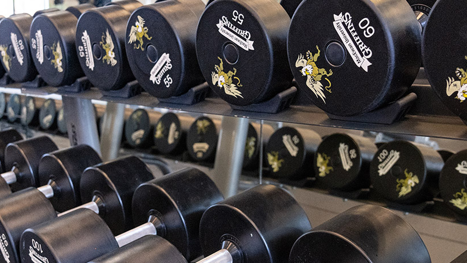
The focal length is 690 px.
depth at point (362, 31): 0.91 m.
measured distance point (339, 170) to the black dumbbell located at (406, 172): 0.20 m.
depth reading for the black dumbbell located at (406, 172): 1.75 m.
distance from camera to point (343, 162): 1.88 m.
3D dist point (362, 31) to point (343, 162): 1.00 m.
